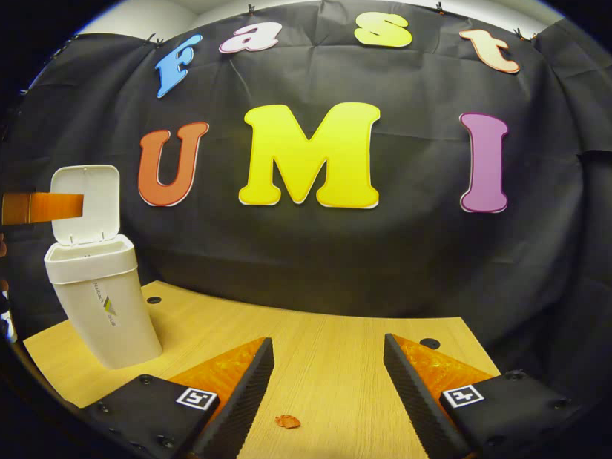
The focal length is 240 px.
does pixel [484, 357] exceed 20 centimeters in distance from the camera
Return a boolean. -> True
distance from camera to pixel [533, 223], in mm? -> 443 millimeters
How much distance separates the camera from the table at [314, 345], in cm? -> 50 centimeters
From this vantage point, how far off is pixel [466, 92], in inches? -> 18 inches
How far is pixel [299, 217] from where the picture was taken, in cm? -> 59 centimeters
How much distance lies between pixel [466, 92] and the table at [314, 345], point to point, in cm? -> 88 centimeters
